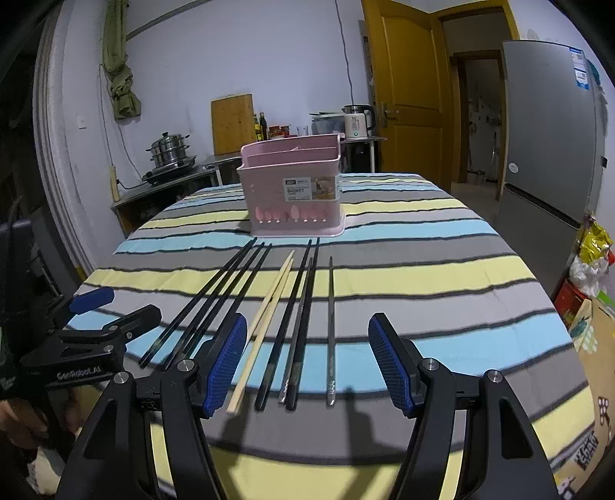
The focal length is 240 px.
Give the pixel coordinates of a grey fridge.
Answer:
[554, 127]

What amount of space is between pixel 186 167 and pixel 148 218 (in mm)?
457

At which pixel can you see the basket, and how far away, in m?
(294, 192), 0.314 m

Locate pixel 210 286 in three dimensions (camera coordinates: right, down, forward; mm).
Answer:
(-114, 34, 267)

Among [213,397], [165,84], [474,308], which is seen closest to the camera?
[213,397]

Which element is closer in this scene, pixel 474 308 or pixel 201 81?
pixel 474 308

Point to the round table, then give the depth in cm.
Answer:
(442, 239), 28.5 cm

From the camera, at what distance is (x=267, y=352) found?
0.186m

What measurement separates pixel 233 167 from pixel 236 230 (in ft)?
4.330

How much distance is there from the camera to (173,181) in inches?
45.84

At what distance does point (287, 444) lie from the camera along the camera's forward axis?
0.118m

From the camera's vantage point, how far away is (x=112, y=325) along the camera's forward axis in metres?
0.114

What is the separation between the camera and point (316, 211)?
0.325 metres

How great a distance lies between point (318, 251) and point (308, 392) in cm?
18.6

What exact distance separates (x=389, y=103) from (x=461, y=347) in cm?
174.5

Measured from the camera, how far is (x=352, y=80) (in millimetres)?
1502

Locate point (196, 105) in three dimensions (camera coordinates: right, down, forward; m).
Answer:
(-0.804, -1.125, 1.342)

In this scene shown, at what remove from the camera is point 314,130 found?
1628mm

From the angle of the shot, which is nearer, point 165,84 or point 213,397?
point 213,397

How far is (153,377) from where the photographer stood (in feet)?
0.214
